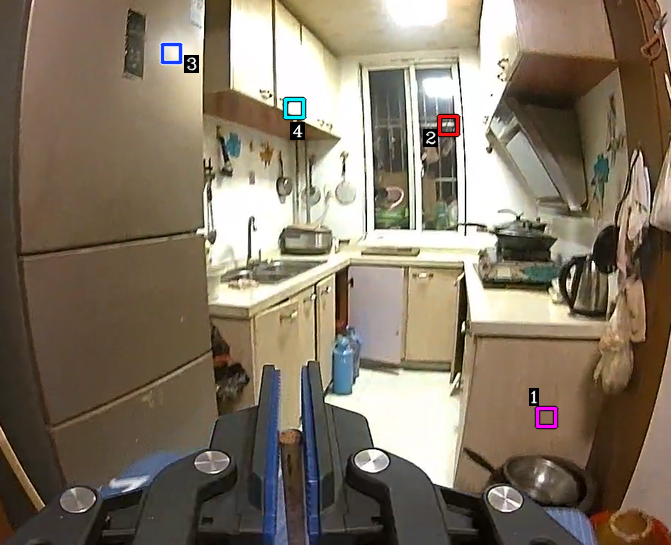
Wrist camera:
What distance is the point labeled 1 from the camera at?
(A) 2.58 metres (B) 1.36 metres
(B) 1.36 metres

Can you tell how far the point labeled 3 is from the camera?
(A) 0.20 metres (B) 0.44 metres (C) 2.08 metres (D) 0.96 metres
(D) 0.96 metres

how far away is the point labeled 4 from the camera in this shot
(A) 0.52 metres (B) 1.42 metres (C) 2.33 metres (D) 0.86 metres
(C) 2.33 metres

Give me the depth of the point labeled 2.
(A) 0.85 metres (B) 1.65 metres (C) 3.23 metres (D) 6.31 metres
(C) 3.23 metres

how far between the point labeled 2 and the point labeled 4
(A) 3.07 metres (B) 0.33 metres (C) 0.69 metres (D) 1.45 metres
(D) 1.45 metres

